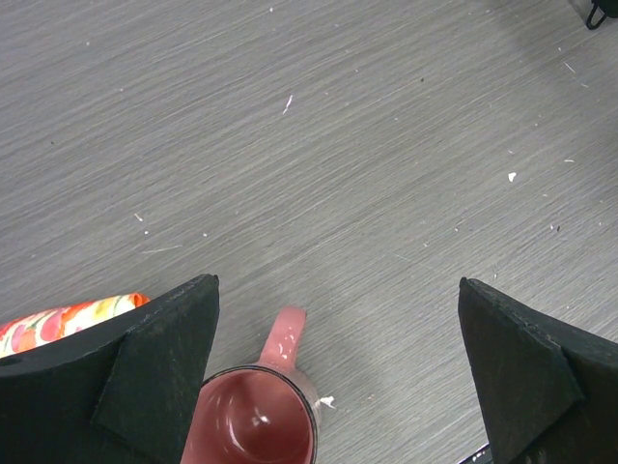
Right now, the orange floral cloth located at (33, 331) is 0.308 m from the gripper tips.
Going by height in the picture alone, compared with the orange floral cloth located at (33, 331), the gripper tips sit higher.
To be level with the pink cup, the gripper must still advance 0.019 m.
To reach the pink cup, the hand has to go left.
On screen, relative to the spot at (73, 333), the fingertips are higher.
